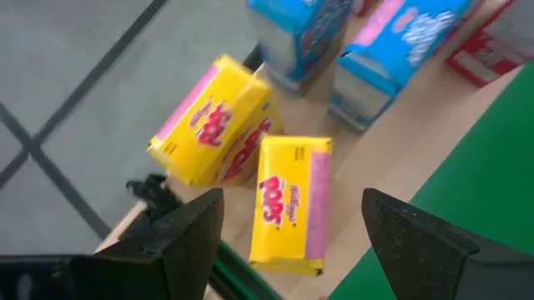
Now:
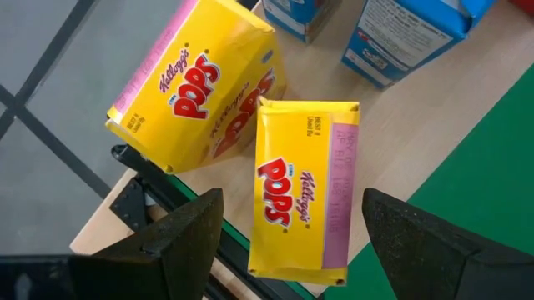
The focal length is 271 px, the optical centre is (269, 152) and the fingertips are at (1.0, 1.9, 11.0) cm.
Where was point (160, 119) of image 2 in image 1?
[188, 146]
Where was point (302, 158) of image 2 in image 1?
[291, 175]
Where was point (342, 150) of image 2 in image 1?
[319, 170]
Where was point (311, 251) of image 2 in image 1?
[297, 244]
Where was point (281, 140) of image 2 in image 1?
[277, 163]
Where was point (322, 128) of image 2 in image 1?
[305, 155]
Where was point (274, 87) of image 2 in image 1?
[273, 129]
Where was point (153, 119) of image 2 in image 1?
[183, 146]
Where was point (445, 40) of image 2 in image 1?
[386, 98]
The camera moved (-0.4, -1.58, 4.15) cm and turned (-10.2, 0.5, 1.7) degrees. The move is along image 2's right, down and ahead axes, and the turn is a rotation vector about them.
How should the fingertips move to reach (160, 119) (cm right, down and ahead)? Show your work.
Same point in image 1: (188, 146)
Lens distortion: small
Corrected for the turn = (188, 146) rotated by (10.2, -0.5, -1.7) degrees = (183, 99)
Disparity in x = 183 - 160 = 23 px
Pixels from centre = 183 - 269 = -86 px
Depth = (focal length * move right - pixels from centre * move ahead) / disparity = (271 * (-0.4) - (-86) * 4.15) / 23 = (-108.4 - (-356.9)) / 23 = 248.5 / 23 = 10.8 cm
Right of the camera = (x - centre x) * depth / focal length = (160 - 269) * 10.8 / 271 = -4.3 cm
Down from the camera = (y - centre y) * depth / focal length = (119 - 152) * 10.8 / 271 = -1.3 cm
Offset = (right, down, depth) - fingertips = (-4.3, -1.3, 10.8) - (1.0, 1.9, 11.0) = (-5.3, -3.2, -0.2) cm
Between the fingers? no
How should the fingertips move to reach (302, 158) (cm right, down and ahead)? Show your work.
Same point in image 1: (291, 175)
Lens distortion: small
Corrected for the turn = (291, 175) rotated by (10.2, -0.5, -1.7) degrees = (289, 126)
Disparity in y = 126 - 158 = -32 px
Pixels from centre = 126 - 152 = -26 px
Depth = (focal length * move down - pixels from centre * move ahead) / disparity = (271 * (-1.58) - (-26) * 4.15) / (-32) = (-428.18 - (-107.9)) / (-32) = -320.28 / (-32) = 10.0 cm
Right of the camera = (x - centre x) * depth / focal length = (302 - 269) * 10.0 / 271 = 1.2 cm
Down from the camera = (y - centre y) * depth / focal length = (158 - 152) * 10.0 / 271 = 0.2 cm
Offset = (right, down, depth) - fingertips = (1.2, 0.2, 10.0) - (1.0, 1.9, 11.0) = (0.2, -1.7, -1.0) cm
Between the fingers? no
